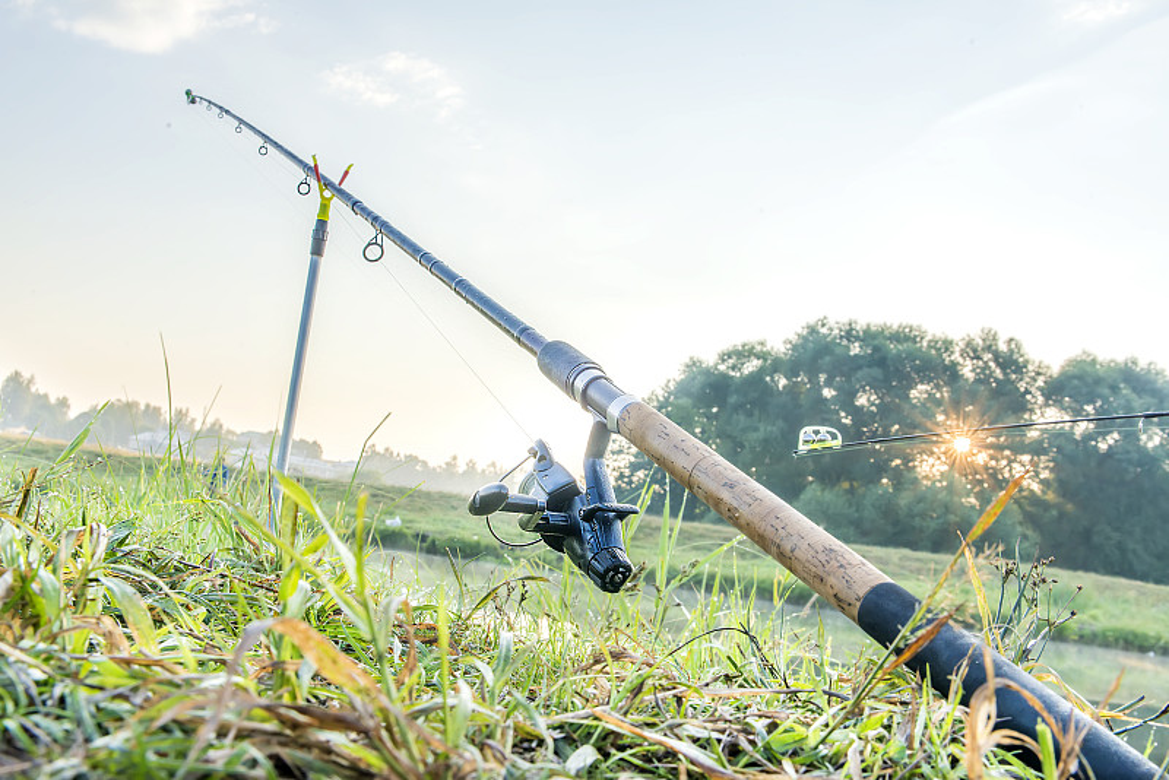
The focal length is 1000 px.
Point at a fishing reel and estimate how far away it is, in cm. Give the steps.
Pixel: (569, 510)
Edge pixels: (525, 475), (631, 566)
Size in the image = √((631 - 525)² + (566 - 475)²) = 140 px
Real size ≈ 10.8 cm
Distance from the camera = focal length × real size / size in the image = 1000 × 10.8 / 140 = 77.1 cm
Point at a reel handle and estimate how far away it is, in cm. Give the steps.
Pixel: (503, 501)
Edge pixels: (468, 501), (545, 504)
Size in the image = √((545 - 468)² + (504 - 501)²) = 77 px
Real size ≈ 5.7 cm
Distance from the camera = focal length × real size / size in the image = 1000 × 5.7 / 77 = 74.0 cm
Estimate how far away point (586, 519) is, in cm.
76.2
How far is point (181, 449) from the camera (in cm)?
104.5
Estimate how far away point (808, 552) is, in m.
0.601
